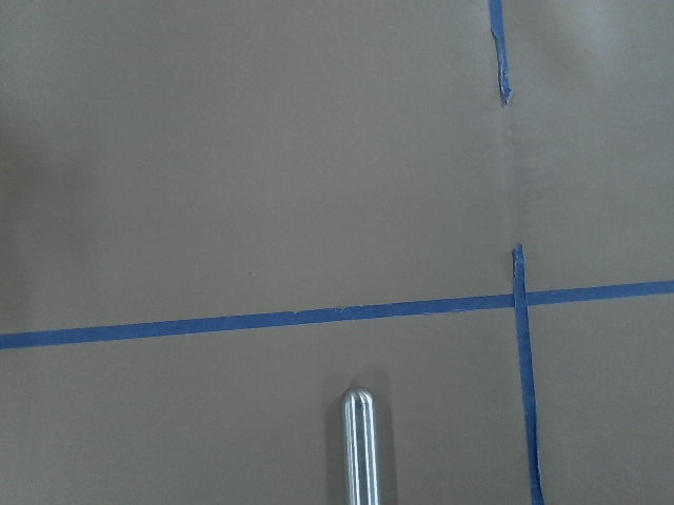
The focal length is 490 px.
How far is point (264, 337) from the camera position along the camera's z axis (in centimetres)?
34.4

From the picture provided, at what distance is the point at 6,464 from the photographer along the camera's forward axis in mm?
324

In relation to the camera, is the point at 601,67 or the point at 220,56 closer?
the point at 220,56

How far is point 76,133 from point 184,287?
0.131 metres

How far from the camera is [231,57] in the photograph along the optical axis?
13.86 inches

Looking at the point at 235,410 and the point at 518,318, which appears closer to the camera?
the point at 235,410

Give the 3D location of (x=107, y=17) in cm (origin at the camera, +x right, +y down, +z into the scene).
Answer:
(-16.2, -16.9, 34.5)

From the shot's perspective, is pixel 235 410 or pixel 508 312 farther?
pixel 508 312

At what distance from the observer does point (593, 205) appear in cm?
37.2

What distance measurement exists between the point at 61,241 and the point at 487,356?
0.310 meters

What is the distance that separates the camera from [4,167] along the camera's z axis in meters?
0.333

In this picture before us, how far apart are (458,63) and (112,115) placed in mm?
254

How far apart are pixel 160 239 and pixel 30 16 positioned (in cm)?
18.1

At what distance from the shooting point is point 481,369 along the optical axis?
14.08 inches

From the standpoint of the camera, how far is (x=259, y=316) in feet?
1.131

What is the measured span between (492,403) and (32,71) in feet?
1.319

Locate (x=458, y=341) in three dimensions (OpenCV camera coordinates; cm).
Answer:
(8.8, 6.3, 35.7)

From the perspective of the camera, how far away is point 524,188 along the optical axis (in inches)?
14.48

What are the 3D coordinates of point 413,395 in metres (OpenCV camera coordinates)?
(0.054, 0.101, 0.352)

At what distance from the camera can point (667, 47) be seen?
385mm

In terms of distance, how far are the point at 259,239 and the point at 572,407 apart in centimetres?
26.1
